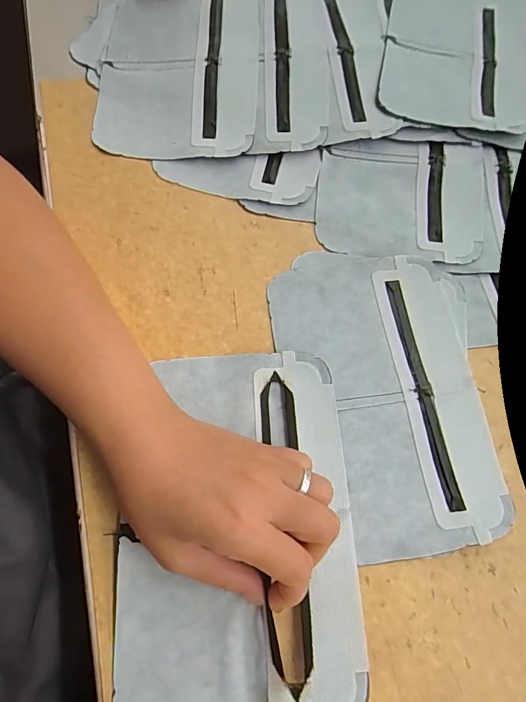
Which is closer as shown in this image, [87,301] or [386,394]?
[87,301]

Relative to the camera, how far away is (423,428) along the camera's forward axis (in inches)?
10.11

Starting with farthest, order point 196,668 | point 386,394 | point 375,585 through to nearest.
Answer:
point 386,394 → point 375,585 → point 196,668

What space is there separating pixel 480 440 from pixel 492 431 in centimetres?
1.2

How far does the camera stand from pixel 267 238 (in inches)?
11.82

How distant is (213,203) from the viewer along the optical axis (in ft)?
1.011

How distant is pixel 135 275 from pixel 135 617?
20.7cm

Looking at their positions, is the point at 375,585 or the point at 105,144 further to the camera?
the point at 105,144

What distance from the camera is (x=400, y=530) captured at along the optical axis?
233mm

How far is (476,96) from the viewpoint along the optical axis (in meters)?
0.332

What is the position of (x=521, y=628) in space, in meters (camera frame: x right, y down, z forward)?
(0.146, 0.157, 0.223)

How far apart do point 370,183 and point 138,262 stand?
7.49 inches

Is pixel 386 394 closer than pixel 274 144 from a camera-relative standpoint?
Yes

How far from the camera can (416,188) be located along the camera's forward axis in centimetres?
31.2

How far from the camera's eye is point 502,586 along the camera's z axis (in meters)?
0.230

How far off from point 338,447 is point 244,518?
8.4cm

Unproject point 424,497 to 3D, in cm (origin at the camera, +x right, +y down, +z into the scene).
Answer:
(9.9, 8.9, 24.2)

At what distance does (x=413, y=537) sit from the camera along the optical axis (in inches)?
9.12

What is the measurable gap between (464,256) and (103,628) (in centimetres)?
33.2

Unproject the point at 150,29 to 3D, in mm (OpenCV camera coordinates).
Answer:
(-99, -285, 350)

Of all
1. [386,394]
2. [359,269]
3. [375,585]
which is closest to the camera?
[375,585]

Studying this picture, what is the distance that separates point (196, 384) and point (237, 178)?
0.554 feet

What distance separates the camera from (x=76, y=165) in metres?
0.304
